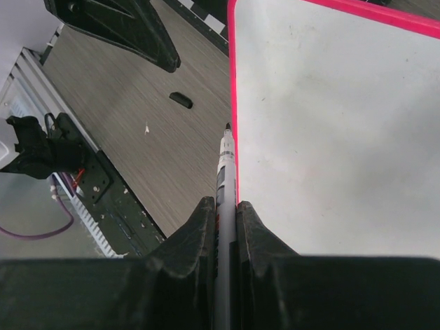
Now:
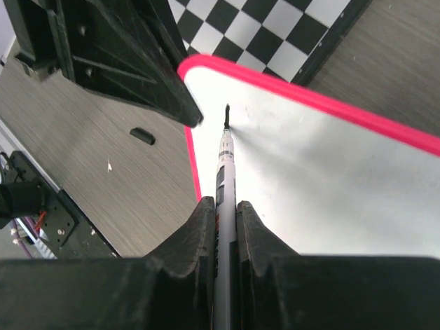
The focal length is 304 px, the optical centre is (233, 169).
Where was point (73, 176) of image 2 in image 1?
[112, 137]
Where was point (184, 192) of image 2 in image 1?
[216, 154]
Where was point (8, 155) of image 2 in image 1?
[55, 116]
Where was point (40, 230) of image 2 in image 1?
[77, 187]
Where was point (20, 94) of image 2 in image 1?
[71, 61]
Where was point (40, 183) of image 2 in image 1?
[81, 142]
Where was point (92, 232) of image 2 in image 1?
[125, 191]
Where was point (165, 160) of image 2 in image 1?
[200, 123]
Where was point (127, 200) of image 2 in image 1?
[160, 161]
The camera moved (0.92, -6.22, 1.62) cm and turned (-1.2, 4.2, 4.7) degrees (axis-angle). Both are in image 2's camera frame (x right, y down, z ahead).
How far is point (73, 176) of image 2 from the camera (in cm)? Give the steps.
Match in image 1: (112, 137)
Lens distortion: small
Without the rotation = (112, 137) rotated by (1.2, -4.2, -4.7) degrees = (82, 141)
Shift in y = 141 - 176 = -35 px
Pixels from centre = 141 - 169 = -28 px
Depth = (focal length * move down - pixels from centre * move ahead) / shift = (304 * (-6.22) - (-28) * 1.62) / (-35) = (-1890.88 - (-45.36)) / (-35) = -1845.52 / (-35) = 52.7 cm
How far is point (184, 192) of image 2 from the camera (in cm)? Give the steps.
Match in image 1: (216, 154)
Lens distortion: small
Without the rotation = (216, 154) rotated by (1.2, -4.2, -4.7) degrees = (192, 150)
Shift in y = 150 - 192 = -42 px
Pixels from centre = 150 - 169 = -19 px
Depth = (focal length * move down - pixels from centre * move ahead) / shift = (304 * (-6.22) - (-19) * 1.62) / (-42) = (-1890.88 - (-30.78)) / (-42) = -1860.1 / (-42) = 44.3 cm
